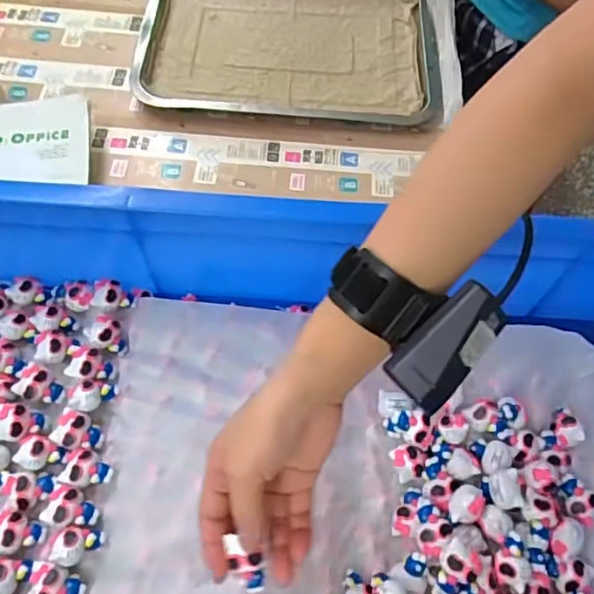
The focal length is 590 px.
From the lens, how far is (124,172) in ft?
2.097

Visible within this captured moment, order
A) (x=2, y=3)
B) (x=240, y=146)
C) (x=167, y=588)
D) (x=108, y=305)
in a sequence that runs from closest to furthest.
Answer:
(x=167, y=588), (x=108, y=305), (x=240, y=146), (x=2, y=3)

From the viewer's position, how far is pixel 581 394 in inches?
18.79

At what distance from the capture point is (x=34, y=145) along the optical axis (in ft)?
1.989

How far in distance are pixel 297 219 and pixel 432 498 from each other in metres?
0.221

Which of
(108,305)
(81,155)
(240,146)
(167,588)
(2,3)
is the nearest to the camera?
(167,588)

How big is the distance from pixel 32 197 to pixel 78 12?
0.477 metres

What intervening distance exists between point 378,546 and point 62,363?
0.904ft

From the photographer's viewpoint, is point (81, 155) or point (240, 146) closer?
point (81, 155)

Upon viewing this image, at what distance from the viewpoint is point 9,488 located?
0.431 metres

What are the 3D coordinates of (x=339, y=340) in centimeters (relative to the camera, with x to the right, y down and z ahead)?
(2.4, 2.3, 32.7)

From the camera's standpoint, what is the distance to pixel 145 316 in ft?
1.646

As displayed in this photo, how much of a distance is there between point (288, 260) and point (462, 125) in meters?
0.194

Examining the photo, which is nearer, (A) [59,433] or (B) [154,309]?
(A) [59,433]

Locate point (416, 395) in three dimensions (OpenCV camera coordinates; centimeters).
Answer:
(6.1, 4.9, 30.3)

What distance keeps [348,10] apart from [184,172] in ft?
1.134

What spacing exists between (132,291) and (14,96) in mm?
353

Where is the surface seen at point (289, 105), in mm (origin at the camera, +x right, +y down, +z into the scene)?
(-8, -230, 691)

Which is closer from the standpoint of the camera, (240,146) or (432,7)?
(240,146)

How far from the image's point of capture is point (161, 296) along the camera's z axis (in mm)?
521

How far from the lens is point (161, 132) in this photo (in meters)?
0.668

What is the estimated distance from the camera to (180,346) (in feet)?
1.615

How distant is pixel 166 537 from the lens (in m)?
0.433
